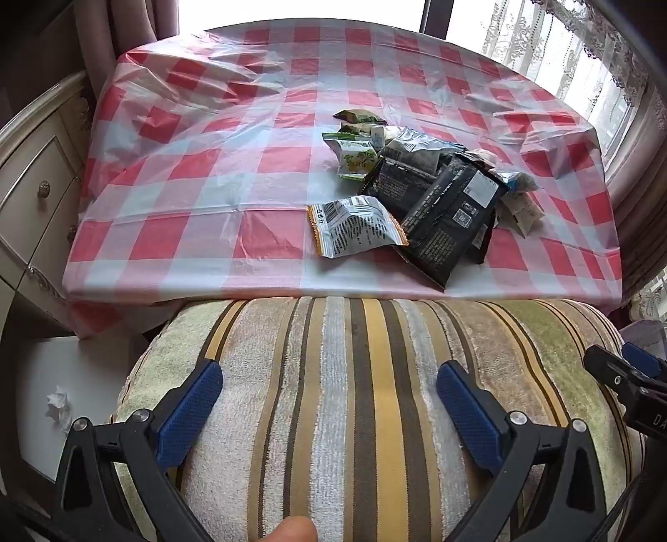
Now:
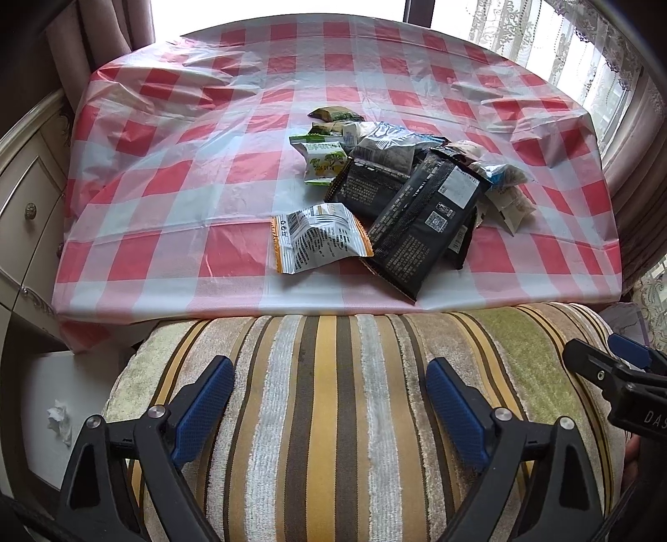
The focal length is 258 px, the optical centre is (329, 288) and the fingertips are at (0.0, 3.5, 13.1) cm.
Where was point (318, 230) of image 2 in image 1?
[358, 218]
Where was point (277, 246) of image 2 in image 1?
[316, 231]
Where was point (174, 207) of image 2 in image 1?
[204, 191]
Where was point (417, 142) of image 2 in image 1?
[440, 147]
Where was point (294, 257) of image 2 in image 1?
[334, 242]
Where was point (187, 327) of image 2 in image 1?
[223, 305]
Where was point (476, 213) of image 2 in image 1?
[494, 214]
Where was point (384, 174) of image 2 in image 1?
[413, 174]
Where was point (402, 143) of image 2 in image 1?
[428, 147]
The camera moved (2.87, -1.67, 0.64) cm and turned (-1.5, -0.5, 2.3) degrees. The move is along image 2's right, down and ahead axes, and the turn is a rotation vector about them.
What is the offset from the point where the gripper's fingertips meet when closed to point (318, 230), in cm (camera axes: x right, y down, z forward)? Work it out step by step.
In image 1: (358, 218)
Lens distortion: small
Without the rotation = (358, 218) rotated by (1.5, 0.5, -2.3) degrees = (358, 209)
Disparity in x = 358 - 318 = 40 px
Pixels from centre = 358 - 329 = 29 px
Depth = (focal length * move right - pixels from centre * move ahead) / disparity = (258 * 2.87 - 29 * 0.64) / 40 = (740.46 - 18.56) / 40 = 721.9 / 40 = 18.0 cm
Right of the camera = (x - centre x) * depth / focal length = (318 - 329) * 18.0 / 258 = -0.8 cm
Down from the camera = (y - centre y) * depth / focal length = (230 - 288) * 18.0 / 258 = -4.0 cm
From the fingertips = (right, down, depth) - fingertips = (-0.8, -4.0, 18.0) - (0.0, 3.5, 13.1) = (-0.8, -7.5, 4.9) cm
Between the fingers? no
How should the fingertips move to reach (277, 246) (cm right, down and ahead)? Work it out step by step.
In image 1: (316, 231)
Lens distortion: small
Without the rotation = (316, 231) rotated by (1.5, 0.5, -2.3) degrees = (316, 224)
Disparity in x = 316 - 277 = 39 px
Pixels from centre = 316 - 329 = -13 px
Depth = (focal length * move right - pixels from centre * move ahead) / disparity = (258 * 2.87 - (-13) * 0.64) / 39 = (740.46 - (-8.32)) / 39 = 748.78 / 39 = 19.2 cm
Right of the camera = (x - centre x) * depth / focal length = (277 - 329) * 19.2 / 258 = -3.9 cm
Down from the camera = (y - centre y) * depth / focal length = (246 - 288) * 19.2 / 258 = -3.1 cm
From the fingertips = (right, down, depth) - fingertips = (-3.9, -3.1, 19.2) - (0.0, 3.5, 13.1) = (-3.9, -6.6, 6.1) cm
Between the fingers? no
